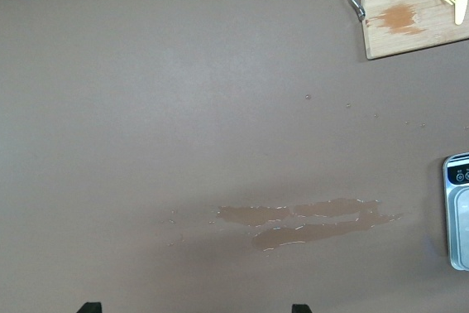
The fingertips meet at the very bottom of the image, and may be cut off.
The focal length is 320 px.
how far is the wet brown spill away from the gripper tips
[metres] 0.436
